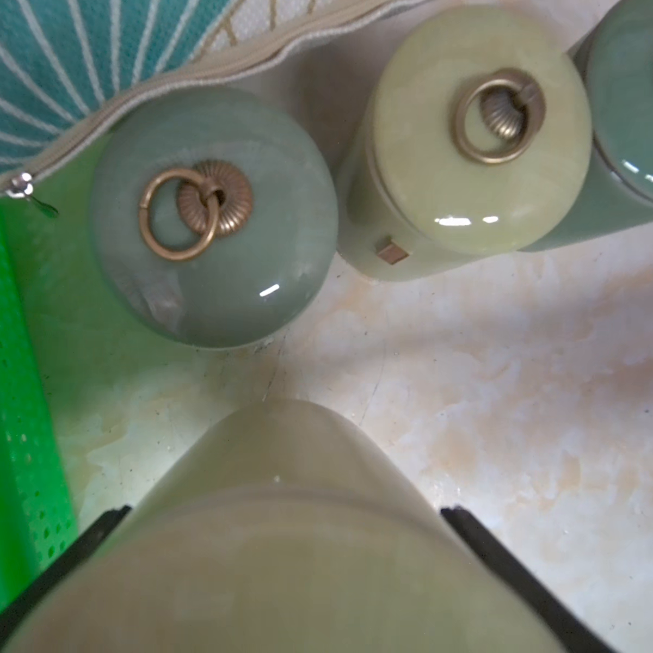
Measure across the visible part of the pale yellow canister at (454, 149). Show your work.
True span ≈ 7.5 cm
Opposite edges: (368, 109), (572, 204)
Span in pixels = √((572 − 368)² + (204 − 109)²) = 225 px
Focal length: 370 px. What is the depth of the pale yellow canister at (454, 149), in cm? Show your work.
Distance = focal length × true span ÷ span in pixels = 370 × 7.5 ÷ 225 = 12.3 cm
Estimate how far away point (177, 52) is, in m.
0.100
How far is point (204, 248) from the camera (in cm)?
10.3
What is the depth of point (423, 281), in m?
0.209
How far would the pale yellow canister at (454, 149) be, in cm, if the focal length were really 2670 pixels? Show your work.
Distance = focal length × true span ÷ span in pixels = 2670 × 7.5 ÷ 225 = 89.0 cm
